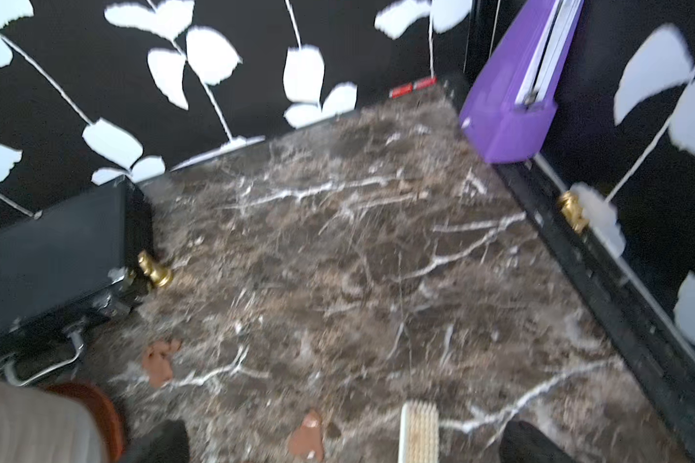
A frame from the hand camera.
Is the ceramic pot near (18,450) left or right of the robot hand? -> Left
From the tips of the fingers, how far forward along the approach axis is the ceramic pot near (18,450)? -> 4.2 inches
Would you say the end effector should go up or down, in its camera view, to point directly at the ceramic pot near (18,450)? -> Down
